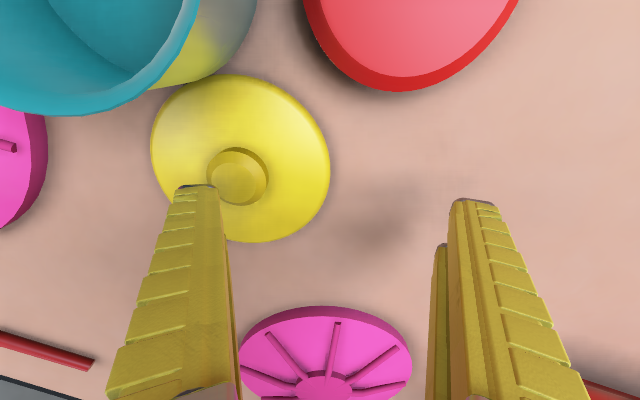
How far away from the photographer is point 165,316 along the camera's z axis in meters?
0.065

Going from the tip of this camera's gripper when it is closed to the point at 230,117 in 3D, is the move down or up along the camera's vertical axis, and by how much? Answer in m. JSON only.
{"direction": "up", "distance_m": 0.060}

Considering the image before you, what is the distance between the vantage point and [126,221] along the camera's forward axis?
0.191m

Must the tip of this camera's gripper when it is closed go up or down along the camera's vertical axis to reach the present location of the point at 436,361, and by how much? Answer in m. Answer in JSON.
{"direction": "down", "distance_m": 0.043}

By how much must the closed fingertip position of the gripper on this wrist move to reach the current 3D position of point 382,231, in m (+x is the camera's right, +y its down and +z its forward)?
(0.039, 0.010, 0.044)

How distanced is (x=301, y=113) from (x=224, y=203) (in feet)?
0.260

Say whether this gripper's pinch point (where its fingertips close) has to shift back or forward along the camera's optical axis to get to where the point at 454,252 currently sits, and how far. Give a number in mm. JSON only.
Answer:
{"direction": "back", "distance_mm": 45}

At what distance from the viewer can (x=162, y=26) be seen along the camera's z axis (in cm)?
12.8

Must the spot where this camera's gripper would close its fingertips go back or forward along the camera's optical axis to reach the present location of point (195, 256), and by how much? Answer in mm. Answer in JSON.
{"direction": "back", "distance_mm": 61}

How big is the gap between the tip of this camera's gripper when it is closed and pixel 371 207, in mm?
46

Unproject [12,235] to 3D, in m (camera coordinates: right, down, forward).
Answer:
(-0.239, 0.028, 0.199)

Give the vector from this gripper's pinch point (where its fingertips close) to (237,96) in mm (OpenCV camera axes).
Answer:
(-52, -70, -7)

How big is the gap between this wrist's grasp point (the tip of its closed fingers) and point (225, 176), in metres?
0.068

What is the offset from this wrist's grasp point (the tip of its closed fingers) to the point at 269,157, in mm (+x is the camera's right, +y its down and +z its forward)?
(-38, -39, 10)

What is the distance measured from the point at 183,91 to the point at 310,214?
103mm

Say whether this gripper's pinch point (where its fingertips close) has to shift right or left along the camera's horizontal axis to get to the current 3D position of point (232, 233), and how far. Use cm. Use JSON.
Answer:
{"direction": "left", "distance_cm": 7.0}

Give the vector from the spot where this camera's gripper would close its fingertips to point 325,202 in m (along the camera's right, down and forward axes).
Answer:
(-0.004, -0.012, 0.033)

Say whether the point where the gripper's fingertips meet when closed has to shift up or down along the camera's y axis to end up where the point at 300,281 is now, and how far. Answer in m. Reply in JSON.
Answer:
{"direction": "down", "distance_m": 0.056}

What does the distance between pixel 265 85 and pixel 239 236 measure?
10.4cm

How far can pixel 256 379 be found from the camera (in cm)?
26.6
